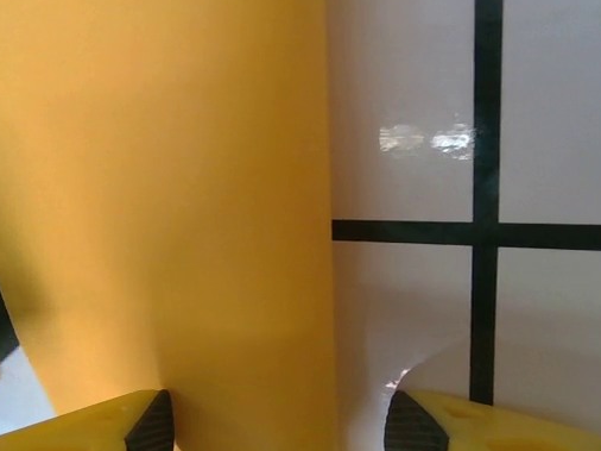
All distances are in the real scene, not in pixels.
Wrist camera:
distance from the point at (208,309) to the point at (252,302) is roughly one centimetre
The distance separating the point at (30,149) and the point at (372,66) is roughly seven centimetres.
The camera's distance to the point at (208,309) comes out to nine centimetres.
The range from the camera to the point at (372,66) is eight centimetres.
